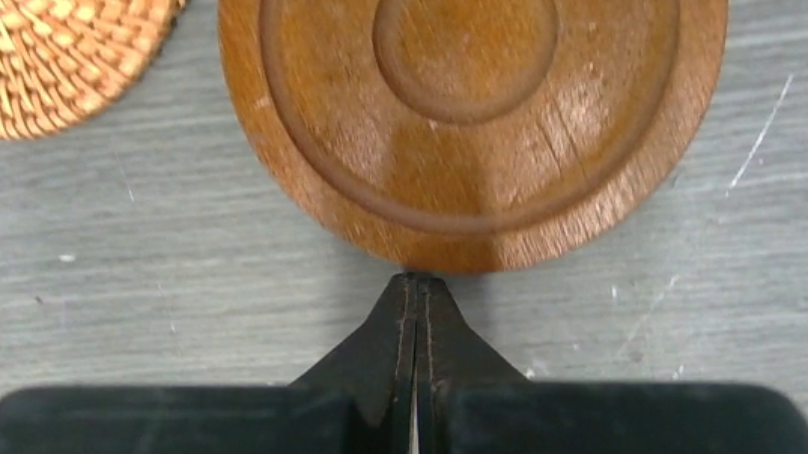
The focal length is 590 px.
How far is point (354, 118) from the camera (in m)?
0.134
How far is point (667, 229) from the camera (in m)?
0.142
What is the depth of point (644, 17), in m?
0.124
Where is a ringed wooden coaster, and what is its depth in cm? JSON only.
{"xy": [471, 42], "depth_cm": 13.0}
